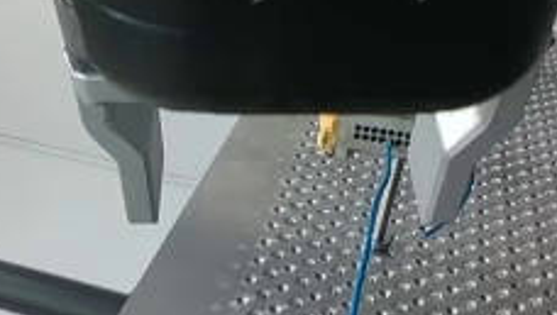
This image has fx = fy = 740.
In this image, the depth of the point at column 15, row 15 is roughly 160 cm.
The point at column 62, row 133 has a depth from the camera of 173 cm.
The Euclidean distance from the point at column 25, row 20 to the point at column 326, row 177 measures 123 cm.
